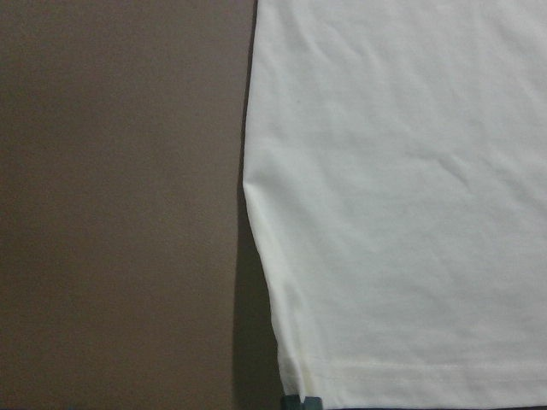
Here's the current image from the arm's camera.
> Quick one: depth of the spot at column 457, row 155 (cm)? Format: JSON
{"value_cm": 20.5}
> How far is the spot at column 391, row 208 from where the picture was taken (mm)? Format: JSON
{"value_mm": 194}
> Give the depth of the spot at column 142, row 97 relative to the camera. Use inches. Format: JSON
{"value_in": 7.1}
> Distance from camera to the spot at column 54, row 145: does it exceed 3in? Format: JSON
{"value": true}
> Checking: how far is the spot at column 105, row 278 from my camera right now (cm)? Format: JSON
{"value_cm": 16.7}
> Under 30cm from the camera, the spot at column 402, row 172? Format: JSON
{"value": true}
